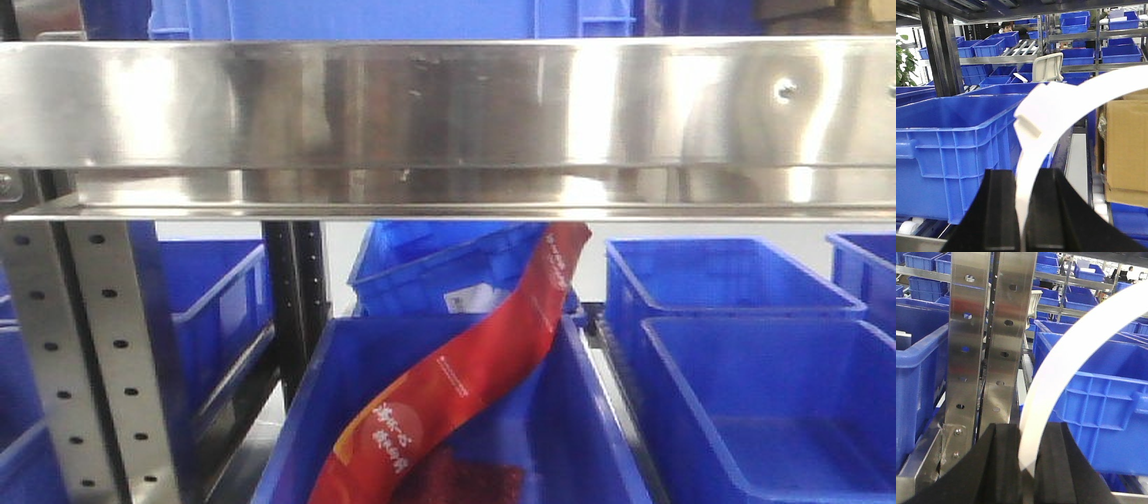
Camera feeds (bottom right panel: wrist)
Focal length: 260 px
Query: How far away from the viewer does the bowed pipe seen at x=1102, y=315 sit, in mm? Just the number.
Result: 95
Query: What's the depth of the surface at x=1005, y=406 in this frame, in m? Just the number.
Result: 0.403
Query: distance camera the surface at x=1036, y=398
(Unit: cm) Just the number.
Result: 10.2
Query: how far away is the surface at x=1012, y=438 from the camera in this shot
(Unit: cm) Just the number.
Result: 10.0
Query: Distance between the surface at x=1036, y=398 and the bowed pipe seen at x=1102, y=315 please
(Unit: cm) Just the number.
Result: 4.0
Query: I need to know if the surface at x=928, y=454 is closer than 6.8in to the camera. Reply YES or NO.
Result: NO.
